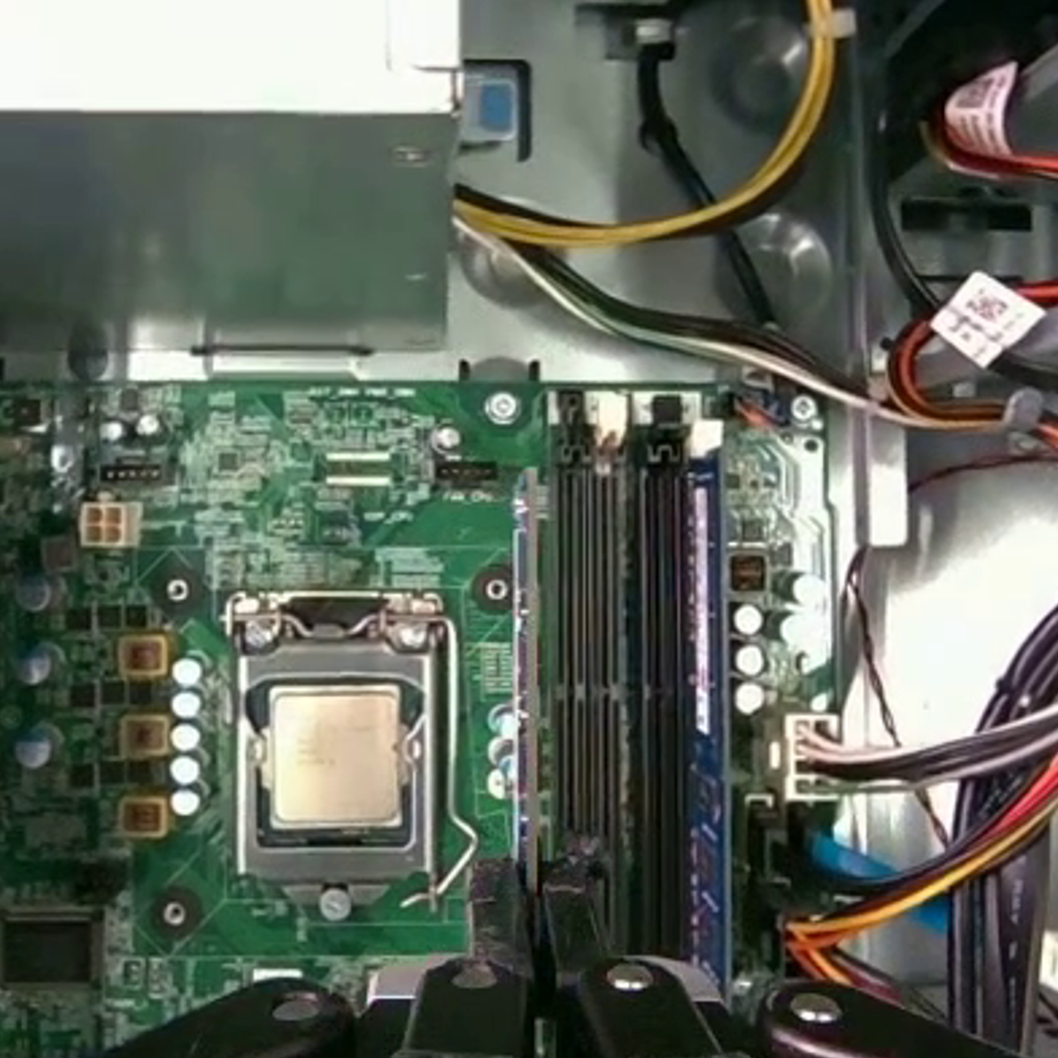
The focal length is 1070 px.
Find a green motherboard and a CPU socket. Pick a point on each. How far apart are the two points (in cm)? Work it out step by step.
Green motherboard: pixel (195, 659), depth ≈ 24.5 cm
CPU socket: pixel (346, 678), depth ≈ 24.8 cm
Offset in the image plane ≈ 3.5 cm
Depth offset = 24.8 − 24.5 = 0.3 cm
Straight-line distance = √(offset in the image plane² + depth offset²) = √(3.5² + 0.3²) = 3.5 cm
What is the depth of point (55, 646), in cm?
25.0
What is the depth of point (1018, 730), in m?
0.203
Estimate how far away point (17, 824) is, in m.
0.248
